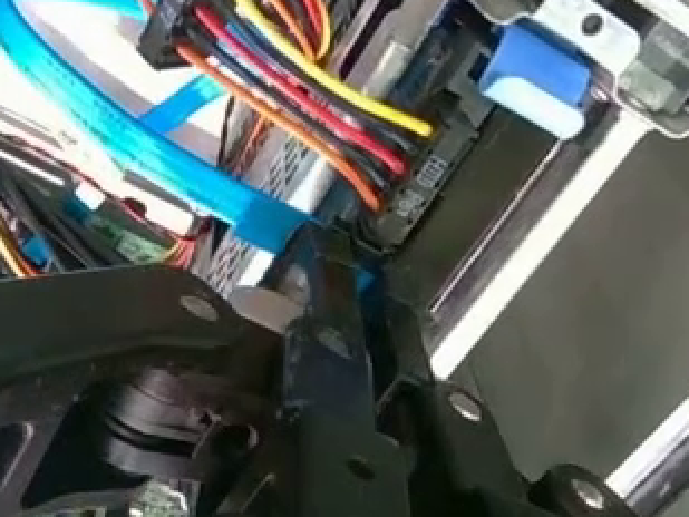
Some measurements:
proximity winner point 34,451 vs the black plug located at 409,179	Point 34,451.
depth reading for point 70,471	9.9cm.
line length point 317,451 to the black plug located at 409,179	7.5cm.
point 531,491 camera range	12.0cm.
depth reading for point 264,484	9.0cm.
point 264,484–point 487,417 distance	4.7cm.
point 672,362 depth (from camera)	19.4cm.
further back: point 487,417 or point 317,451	Point 487,417.
